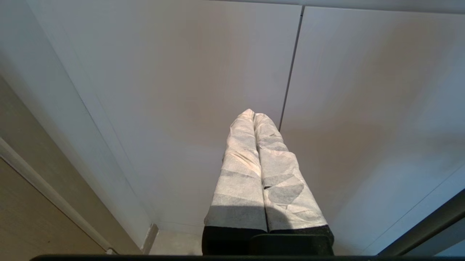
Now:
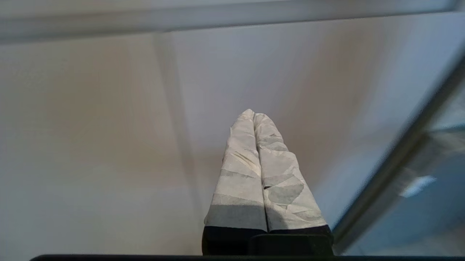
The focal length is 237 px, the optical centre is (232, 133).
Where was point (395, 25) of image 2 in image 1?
[435, 20]
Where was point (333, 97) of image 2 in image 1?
[365, 91]
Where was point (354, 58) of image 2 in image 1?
[389, 53]
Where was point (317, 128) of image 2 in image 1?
[347, 121]
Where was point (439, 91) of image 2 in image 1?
out of view
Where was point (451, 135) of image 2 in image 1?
out of view
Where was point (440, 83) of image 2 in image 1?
out of view
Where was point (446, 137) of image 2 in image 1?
out of view
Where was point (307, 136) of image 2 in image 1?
[335, 129]
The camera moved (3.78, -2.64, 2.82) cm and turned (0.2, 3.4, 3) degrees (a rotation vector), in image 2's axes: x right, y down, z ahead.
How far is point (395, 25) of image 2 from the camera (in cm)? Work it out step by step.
In image 1: (435, 20)
Lens distortion: small
Without the rotation = (435, 20) rotated by (-0.2, -3.4, -3) degrees = (406, 17)
Parallax in x = 406 - 395 = 11 px
Pixels from centre = 406 - 232 = 174 px
Depth = (focal length × move right - pixels from centre × move ahead) / parallax = (237 × 3.78 - 174 × 2.82) / 11 = (895.86 - 490.68) / 11 = 405.18 / 11 = 36.8 cm
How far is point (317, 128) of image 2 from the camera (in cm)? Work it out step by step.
In image 1: (347, 121)
Lens distortion: small
Without the rotation = (347, 121) rotated by (-0.2, -3.4, -3) degrees = (329, 117)
Parallax in x = 329 - 317 = 12 px
Pixels from centre = 329 - 232 = 97 px
Depth = (focal length × move right - pixels from centre × move ahead) / parallax = (237 × 3.78 - 97 × 2.82) / 12 = (895.86 - 273.54) / 12 = 622.32 / 12 = 51.9 cm
